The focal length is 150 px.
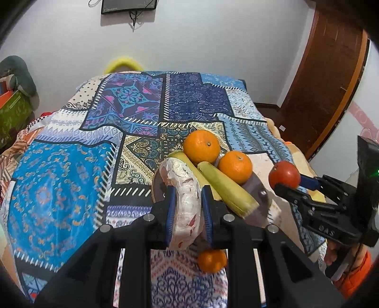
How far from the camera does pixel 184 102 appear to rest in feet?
1.332

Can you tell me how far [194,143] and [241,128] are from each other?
0.207m

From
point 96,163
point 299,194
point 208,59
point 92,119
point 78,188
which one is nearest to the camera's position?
point 299,194

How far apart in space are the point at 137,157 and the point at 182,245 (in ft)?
0.632

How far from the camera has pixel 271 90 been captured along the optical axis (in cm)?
165.1

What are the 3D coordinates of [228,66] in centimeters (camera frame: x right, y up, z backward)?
(38.3, 85.7, -123.2)

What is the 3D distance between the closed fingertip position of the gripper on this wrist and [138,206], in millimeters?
105

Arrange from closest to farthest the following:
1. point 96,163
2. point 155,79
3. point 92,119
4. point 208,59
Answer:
point 96,163, point 92,119, point 155,79, point 208,59

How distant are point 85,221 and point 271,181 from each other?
0.888 ft

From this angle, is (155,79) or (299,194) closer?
(299,194)

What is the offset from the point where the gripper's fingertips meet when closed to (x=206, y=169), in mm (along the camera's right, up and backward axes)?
(26, 8, -98)

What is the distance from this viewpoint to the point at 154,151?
0.919 ft

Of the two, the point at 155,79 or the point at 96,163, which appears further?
the point at 155,79

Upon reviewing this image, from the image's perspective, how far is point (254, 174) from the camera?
26.3 centimetres

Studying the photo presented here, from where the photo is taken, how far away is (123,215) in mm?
176

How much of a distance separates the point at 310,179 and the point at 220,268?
176 millimetres

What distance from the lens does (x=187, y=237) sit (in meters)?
0.097

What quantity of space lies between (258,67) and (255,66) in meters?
0.051

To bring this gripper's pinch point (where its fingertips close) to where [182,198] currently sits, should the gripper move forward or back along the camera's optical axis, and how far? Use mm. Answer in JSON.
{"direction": "back", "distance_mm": 19}

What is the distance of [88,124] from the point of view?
0.895 feet

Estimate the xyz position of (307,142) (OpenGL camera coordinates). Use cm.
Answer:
(151.4, 13.1, -143.6)

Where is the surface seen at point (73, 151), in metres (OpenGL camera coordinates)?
(-0.221, 0.003, -0.211)

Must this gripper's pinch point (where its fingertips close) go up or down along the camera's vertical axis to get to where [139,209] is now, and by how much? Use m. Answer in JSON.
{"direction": "down", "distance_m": 0.046}

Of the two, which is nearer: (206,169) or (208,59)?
(206,169)

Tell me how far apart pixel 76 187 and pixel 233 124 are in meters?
0.395

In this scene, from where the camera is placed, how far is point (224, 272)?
5.78 inches

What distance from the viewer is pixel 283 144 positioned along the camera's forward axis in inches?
13.90
